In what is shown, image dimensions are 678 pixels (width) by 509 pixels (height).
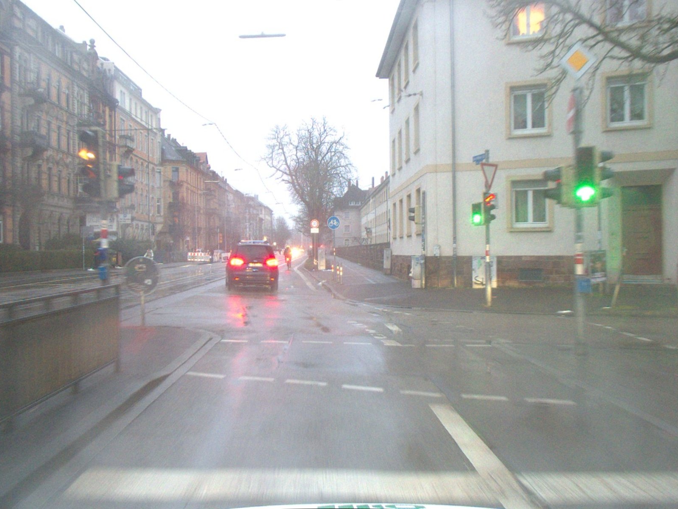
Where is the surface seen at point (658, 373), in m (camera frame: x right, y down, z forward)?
(4.05, 1.44, 8.70)

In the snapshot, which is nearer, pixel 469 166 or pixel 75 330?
pixel 75 330

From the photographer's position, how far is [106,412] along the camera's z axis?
6.14 meters

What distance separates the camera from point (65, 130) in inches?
2377

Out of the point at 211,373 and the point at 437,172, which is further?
the point at 437,172

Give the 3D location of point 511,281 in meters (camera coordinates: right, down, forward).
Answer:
(5.81, 0.84, 23.07)

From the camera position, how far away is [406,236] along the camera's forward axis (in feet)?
98.7

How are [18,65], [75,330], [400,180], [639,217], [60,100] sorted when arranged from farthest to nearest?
1. [60,100]
2. [400,180]
3. [639,217]
4. [75,330]
5. [18,65]

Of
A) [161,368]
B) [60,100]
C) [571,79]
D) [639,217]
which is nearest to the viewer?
[161,368]

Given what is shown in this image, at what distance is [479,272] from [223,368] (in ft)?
50.4

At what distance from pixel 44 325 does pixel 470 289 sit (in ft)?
60.2

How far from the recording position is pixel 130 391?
7.04 metres

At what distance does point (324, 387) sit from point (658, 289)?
15800 mm

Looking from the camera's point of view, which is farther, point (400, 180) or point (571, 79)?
point (400, 180)

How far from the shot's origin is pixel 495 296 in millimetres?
20882

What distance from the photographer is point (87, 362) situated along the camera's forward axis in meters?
6.98

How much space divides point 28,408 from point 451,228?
1950 cm

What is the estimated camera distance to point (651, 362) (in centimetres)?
948

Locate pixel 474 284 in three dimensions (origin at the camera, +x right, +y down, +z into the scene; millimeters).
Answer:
(4613, 981, 23361)

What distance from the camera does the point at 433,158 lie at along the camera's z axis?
23.8m

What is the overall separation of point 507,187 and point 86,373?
727 inches

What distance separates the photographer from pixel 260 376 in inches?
336

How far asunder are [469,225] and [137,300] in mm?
14126
